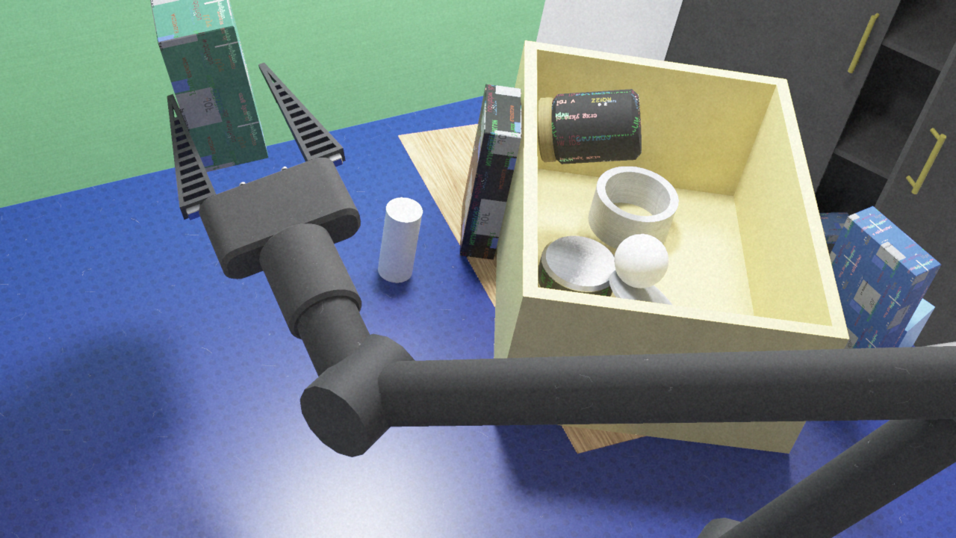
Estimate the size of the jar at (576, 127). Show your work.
Actual span ≈ 10.5 cm
Edge pixels: (537, 130), (640, 124)
Apparent span = √((640 − 537)² + (130 − 124)²) = 103 px
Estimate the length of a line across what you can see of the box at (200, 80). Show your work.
Actual span ≈ 6.0 cm
Edge pixels: (173, 88), (247, 69)
Apparent span = √((247 − 173)² + (88 − 69)²) = 76 px
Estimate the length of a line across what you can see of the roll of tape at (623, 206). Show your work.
Actual span ≈ 9.1 cm
Edge pixels: (593, 196), (671, 222)
Apparent span = √((671 − 593)² + (222 − 196)²) = 82 px
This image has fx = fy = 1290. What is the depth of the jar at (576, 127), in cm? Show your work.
Distance = focal length × actual span ÷ apparent span = 1290 × 10.5 ÷ 103 = 131.5 cm
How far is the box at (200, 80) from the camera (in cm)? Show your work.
Distance = focal length × actual span ÷ apparent span = 1290 × 6.0 ÷ 76 = 101.8 cm
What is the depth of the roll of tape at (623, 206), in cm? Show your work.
Distance = focal length × actual span ÷ apparent span = 1290 × 9.1 ÷ 82 = 143.2 cm
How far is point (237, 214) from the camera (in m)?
0.966
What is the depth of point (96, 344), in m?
1.247
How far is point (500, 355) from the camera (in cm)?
126.1
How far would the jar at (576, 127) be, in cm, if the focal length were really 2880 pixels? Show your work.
Distance = focal length × actual span ÷ apparent span = 2880 × 10.5 ÷ 103 = 293.6 cm
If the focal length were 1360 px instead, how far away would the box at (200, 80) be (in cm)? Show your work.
Distance = focal length × actual span ÷ apparent span = 1360 × 6.0 ÷ 76 = 107.4 cm
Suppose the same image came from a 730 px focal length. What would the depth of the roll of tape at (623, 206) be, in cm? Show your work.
Distance = focal length × actual span ÷ apparent span = 730 × 9.1 ÷ 82 = 81.0 cm
